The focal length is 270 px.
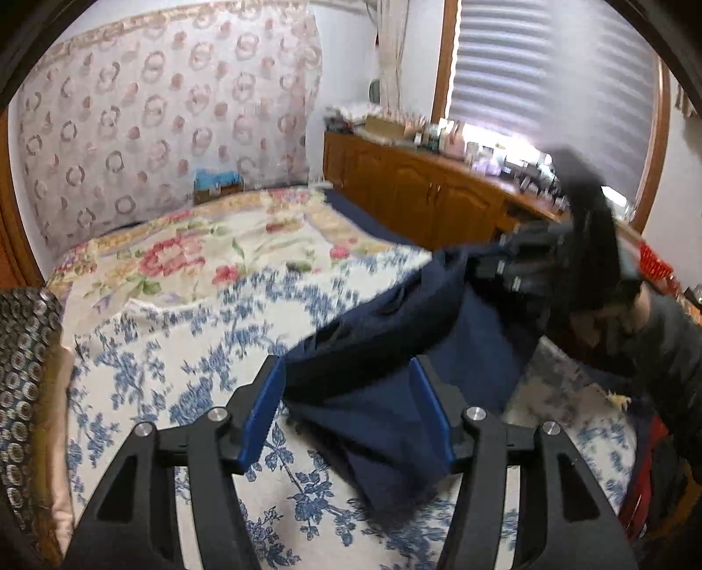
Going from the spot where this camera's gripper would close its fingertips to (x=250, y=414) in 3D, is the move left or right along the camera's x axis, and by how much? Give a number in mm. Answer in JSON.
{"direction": "left", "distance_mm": 31}

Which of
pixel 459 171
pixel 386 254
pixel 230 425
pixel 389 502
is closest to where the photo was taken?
pixel 230 425

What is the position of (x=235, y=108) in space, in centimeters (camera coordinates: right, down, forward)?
(-74.9, -121.3, 137.7)

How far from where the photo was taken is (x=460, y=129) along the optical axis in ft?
4.084

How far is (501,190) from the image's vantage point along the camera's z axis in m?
0.988

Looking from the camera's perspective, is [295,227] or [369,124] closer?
[295,227]

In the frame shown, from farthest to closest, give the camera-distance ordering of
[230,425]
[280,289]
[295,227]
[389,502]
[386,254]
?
[295,227] → [386,254] → [280,289] → [389,502] → [230,425]

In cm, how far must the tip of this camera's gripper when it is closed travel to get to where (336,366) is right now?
5.3

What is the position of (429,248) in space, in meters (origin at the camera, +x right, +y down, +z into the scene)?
(0.460, -0.240, 1.457)

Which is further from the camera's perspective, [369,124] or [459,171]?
[369,124]

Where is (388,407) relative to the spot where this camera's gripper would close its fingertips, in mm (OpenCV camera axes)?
(28, 46, 41)

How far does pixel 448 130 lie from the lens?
133.3cm

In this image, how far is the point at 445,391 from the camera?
0.086 meters

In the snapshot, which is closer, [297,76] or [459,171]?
[459,171]

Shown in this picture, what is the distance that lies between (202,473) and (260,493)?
0.126 metres

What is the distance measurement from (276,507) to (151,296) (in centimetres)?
75.7

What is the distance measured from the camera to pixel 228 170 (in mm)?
1606

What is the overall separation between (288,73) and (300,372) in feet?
6.590

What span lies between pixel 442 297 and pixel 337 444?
0.437 feet

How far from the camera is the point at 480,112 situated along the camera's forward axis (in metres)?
1.272

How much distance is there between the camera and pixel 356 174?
175.4 cm

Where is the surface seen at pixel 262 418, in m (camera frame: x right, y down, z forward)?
(-0.029, 0.043, 0.081)

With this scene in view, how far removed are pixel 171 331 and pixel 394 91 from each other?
6.694 feet

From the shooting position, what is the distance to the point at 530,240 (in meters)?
0.217

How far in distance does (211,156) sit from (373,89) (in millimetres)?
1354

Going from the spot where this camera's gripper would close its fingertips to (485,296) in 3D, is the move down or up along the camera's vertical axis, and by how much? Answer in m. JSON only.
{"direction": "up", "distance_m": 0.030}

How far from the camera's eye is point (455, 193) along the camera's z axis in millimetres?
1189
